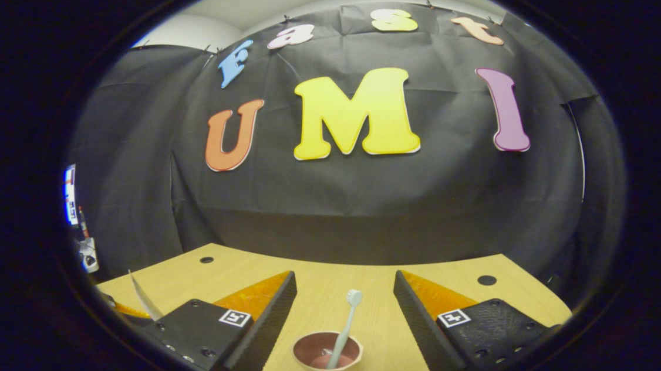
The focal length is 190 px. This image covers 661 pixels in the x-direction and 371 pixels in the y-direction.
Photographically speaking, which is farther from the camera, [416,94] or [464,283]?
[416,94]

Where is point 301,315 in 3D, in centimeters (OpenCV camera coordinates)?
(-6.4, 28.7, 28.2)

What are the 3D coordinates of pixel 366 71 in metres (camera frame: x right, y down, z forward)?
(0.105, -0.415, 0.483)

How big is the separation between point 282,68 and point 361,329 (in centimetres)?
90.7

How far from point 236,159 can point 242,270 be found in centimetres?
41.3

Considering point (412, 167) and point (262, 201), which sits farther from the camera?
point (262, 201)

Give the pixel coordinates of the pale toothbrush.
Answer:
[338, 347]

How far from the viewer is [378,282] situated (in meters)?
0.390

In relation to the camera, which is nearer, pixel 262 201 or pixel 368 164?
pixel 368 164

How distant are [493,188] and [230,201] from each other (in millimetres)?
811

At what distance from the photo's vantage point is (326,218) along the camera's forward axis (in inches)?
19.40

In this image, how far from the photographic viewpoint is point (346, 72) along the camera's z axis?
0.504 meters

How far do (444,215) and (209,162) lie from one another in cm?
83.2

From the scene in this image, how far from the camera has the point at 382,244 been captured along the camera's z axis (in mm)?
460

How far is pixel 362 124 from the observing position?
1.580 feet

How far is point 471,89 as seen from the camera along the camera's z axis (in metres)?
0.357

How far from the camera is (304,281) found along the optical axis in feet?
1.348

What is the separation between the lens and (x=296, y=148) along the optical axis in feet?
1.761
